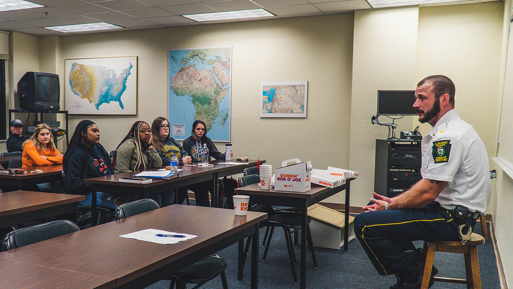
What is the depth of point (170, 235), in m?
1.76
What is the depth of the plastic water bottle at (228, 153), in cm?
526.6
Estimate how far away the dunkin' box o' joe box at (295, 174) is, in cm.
294.9
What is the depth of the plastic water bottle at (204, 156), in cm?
493.0
